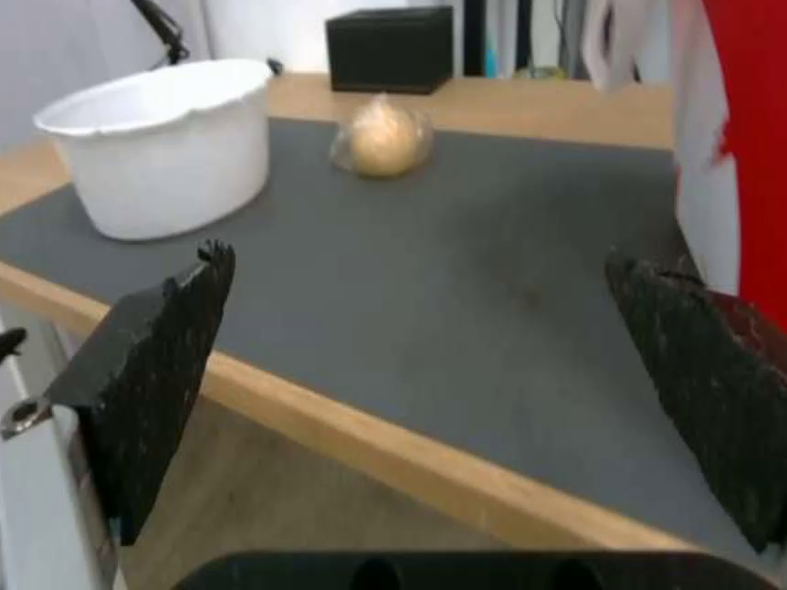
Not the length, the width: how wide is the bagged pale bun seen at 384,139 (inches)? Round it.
4 inches wide.

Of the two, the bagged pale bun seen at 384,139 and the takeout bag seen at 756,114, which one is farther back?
The more distant is the bagged pale bun.

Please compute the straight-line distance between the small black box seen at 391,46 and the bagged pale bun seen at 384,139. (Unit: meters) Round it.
About 0.31 meters, straight-line.

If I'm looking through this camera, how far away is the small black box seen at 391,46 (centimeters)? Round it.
Estimated at 74 centimeters.

